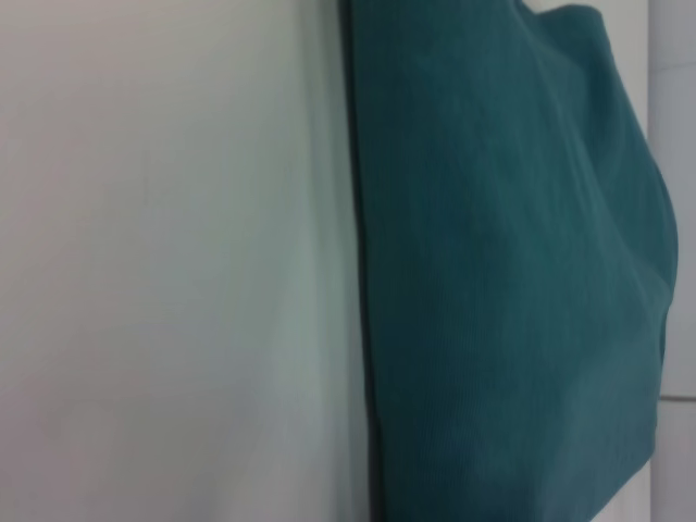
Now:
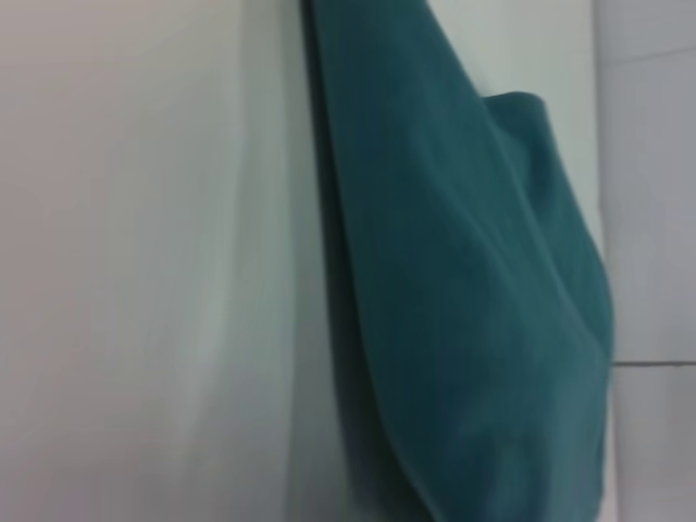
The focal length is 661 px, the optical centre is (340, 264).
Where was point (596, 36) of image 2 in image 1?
[648, 36]
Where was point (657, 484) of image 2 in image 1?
out of view
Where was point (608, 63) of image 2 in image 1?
[660, 65]
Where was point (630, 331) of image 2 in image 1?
[676, 361]
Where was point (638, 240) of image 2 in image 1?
[689, 260]
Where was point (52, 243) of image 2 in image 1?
out of view
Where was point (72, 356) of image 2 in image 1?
out of view
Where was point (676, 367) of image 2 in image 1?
out of view
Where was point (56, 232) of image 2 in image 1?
out of view
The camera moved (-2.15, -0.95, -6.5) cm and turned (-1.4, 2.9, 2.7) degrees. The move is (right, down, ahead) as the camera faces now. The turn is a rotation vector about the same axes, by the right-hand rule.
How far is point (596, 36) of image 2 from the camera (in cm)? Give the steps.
Match in image 1: (648, 36)
Lens distortion: small
Without the rotation = (648, 36) rotated by (1.4, -2.9, -2.7) degrees = (600, 10)
Parallax in y = 10 − 36 = -26 px
Pixels from centre = 10 − 264 = -254 px
Depth = (focal length × move down − pixels from centre × move ahead) ÷ parallax = (661 × (-0.95) − (-254) × (-6.5)) ÷ (-26) = (-627.95 − 1651) ÷ (-26) = -2278.95 ÷ (-26) = 87.7 cm
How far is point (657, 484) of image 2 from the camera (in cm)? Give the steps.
Match in image 1: out of view, so can't triangulate
Estimated depth ≈ 68.1 cm
